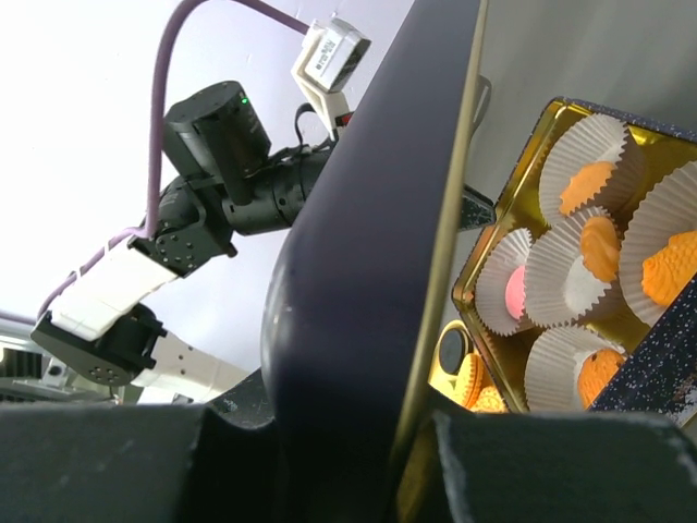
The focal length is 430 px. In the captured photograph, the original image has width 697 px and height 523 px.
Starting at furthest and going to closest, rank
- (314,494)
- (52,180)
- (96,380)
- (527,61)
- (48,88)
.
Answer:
(52,180)
(48,88)
(96,380)
(527,61)
(314,494)

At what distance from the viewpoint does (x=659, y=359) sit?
18.7 centimetres

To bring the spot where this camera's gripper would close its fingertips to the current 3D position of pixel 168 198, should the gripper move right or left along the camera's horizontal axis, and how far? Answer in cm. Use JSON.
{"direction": "left", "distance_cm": 14.7}

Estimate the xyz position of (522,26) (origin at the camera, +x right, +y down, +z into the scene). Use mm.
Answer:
(192, -263, 466)

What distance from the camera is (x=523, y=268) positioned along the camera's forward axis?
0.331 metres

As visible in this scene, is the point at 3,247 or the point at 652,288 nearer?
the point at 652,288

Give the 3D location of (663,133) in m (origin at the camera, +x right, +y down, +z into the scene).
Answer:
(0.163, -0.068, 0.218)

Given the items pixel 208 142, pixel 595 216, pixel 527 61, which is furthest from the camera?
pixel 527 61

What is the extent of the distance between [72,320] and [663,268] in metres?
0.518

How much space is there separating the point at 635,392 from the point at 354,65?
25.7 centimetres

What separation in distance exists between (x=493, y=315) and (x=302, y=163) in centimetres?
19.4

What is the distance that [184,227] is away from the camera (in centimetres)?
34.6

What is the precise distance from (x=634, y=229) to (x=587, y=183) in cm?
6.0

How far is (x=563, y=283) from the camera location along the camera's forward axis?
0.893ft

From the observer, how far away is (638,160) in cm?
24.6

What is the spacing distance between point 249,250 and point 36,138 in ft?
1.347

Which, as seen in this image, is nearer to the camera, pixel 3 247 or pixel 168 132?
pixel 168 132

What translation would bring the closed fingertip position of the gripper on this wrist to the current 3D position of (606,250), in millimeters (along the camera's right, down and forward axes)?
(149, -29, 90)

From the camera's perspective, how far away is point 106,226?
0.813 m

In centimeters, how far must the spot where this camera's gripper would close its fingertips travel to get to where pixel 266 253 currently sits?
75.1

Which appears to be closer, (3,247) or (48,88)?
(48,88)

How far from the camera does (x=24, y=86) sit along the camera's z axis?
2.234 feet

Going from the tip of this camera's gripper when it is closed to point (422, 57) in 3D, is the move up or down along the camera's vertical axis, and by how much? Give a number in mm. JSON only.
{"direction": "up", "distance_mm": 61}

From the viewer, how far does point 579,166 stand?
0.287m

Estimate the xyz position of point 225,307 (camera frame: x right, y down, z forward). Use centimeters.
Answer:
(-27.0, 9.4, 94.2)

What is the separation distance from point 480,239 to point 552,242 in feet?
0.218

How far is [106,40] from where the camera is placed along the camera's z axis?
65.8 cm
